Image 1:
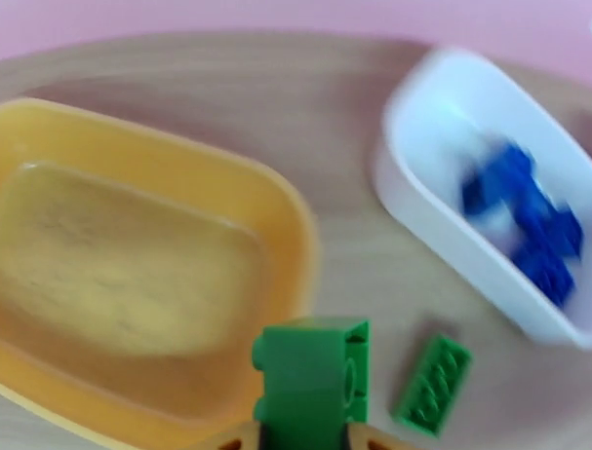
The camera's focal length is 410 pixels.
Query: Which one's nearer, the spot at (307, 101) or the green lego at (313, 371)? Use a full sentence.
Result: Between the spot at (307, 101) and the green lego at (313, 371), the lens is nearest to the green lego at (313, 371).
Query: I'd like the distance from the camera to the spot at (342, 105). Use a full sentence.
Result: The spot at (342, 105) is at a depth of 32.6 cm.
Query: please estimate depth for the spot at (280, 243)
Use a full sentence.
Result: The spot at (280, 243) is at a depth of 24.7 cm.
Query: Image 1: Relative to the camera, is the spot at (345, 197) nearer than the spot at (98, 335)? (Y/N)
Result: N
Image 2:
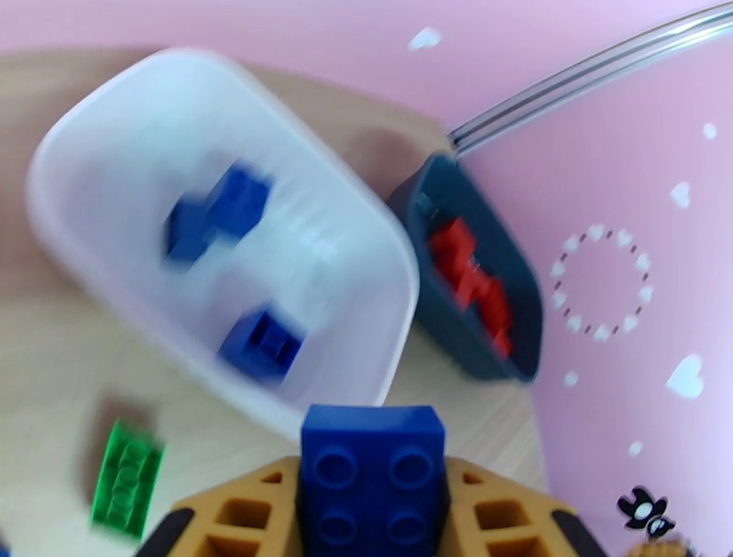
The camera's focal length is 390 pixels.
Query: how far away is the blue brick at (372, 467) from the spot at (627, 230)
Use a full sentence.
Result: The segment joining the spot at (627, 230) and the blue brick at (372, 467) has a length of 54.7 cm.
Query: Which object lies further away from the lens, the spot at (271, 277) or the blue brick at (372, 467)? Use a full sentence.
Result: Looking at the spot at (271, 277) and the blue brick at (372, 467), the one further back is the spot at (271, 277).
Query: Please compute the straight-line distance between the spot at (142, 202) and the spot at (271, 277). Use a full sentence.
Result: The distance separating the spot at (142, 202) and the spot at (271, 277) is roughly 10.7 cm.
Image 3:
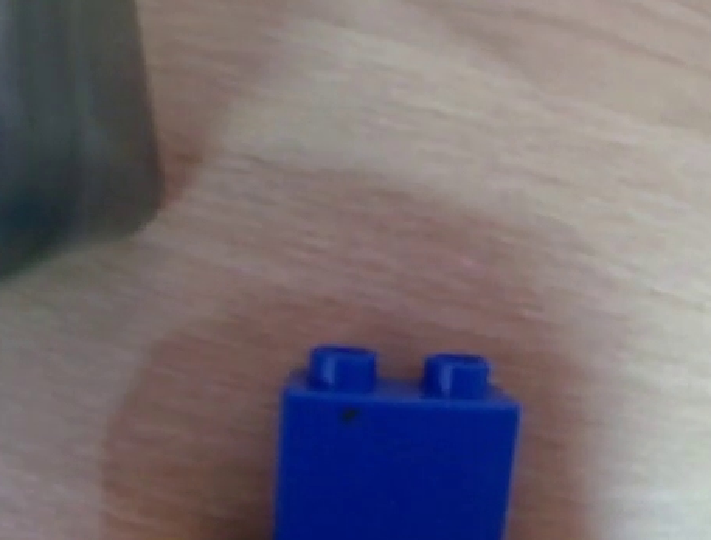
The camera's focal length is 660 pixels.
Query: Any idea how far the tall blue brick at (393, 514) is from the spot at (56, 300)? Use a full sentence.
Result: The distance from the tall blue brick at (393, 514) to the spot at (56, 300) is 6.0 cm.
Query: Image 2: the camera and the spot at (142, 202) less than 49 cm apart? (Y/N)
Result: Y
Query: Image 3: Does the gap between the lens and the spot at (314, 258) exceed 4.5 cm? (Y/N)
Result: Y
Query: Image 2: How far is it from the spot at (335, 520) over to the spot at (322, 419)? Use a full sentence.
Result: The distance separating the spot at (335, 520) and the spot at (322, 419) is roughly 2.3 cm.
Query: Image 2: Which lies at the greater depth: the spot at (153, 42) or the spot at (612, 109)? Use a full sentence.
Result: When the spot at (153, 42) and the spot at (612, 109) are compared by camera distance, the farther is the spot at (612, 109).
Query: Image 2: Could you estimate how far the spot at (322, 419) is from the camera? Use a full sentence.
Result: The z-distance from the camera to the spot at (322, 419) is 7.7 cm.
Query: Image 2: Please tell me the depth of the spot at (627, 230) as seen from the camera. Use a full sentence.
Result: From where the picture was taken, the spot at (627, 230) is about 45.5 cm away.
